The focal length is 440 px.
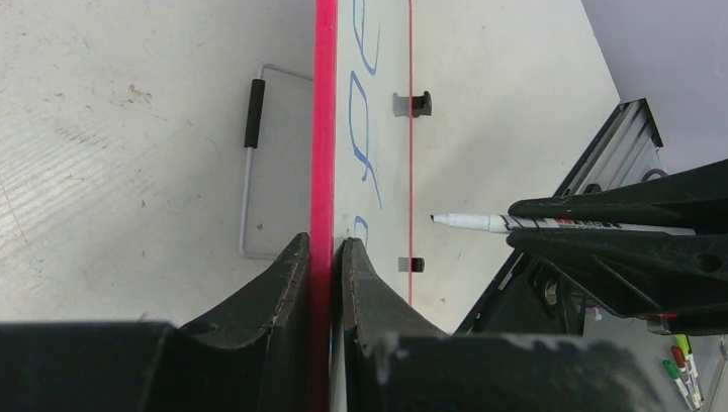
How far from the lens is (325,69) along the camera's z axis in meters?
0.13

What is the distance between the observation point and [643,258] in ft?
0.66

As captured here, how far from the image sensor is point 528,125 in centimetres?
54.2

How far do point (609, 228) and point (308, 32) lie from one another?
0.28 m

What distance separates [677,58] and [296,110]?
0.59m

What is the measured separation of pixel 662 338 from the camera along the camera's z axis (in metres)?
0.74

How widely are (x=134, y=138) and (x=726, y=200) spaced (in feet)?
1.07

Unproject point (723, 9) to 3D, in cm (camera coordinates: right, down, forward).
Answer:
(46.0, -25.2, 57.3)

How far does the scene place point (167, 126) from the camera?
0.30 meters

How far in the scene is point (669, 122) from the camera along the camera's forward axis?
708 millimetres

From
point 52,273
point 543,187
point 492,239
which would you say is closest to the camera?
point 52,273

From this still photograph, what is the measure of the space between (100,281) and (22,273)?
4.2 cm

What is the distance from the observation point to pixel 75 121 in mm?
264

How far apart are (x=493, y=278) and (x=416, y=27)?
0.28 metres

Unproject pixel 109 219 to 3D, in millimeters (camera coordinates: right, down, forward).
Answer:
(-165, 9, 275)

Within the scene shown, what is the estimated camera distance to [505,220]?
0.23 m

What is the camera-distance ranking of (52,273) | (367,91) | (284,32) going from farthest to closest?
(284,32) → (52,273) → (367,91)

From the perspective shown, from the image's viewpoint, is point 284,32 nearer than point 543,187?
Yes

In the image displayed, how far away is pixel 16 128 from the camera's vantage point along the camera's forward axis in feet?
0.81

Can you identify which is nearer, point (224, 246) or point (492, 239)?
point (224, 246)

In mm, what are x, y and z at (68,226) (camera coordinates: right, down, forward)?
(-184, 13, 261)

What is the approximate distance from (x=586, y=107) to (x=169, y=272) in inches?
23.03

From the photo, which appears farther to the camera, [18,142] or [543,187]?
[543,187]
